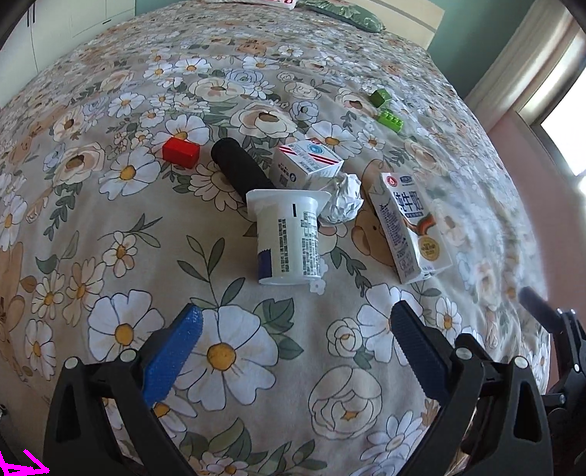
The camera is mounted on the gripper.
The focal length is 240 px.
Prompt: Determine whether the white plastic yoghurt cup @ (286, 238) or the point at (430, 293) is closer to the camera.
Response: Between the white plastic yoghurt cup @ (286, 238) and the point at (430, 293), the one that comes first in depth is the white plastic yoghurt cup @ (286, 238).

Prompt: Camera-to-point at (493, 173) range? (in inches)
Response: Looking through the camera, the point at (493, 173) is about 16.9 inches away.

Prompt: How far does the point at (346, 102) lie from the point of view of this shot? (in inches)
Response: The image puts the point at (346, 102) at a depth of 14.4 inches.

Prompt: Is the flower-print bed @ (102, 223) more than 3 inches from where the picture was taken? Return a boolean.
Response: True

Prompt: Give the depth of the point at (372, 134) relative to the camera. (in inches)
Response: The z-distance from the camera to the point at (372, 134) is 13.5 inches.

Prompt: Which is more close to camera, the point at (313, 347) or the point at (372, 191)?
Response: Of the point at (313, 347) and the point at (372, 191), the one in front from the camera's view is the point at (313, 347).

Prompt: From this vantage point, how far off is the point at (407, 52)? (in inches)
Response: The point at (407, 52) has a depth from the camera of 37.0 inches.

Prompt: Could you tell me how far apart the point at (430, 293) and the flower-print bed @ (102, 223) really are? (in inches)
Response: The straight-line distance between the point at (430, 293) and the flower-print bed @ (102, 223) is 13.5 inches.

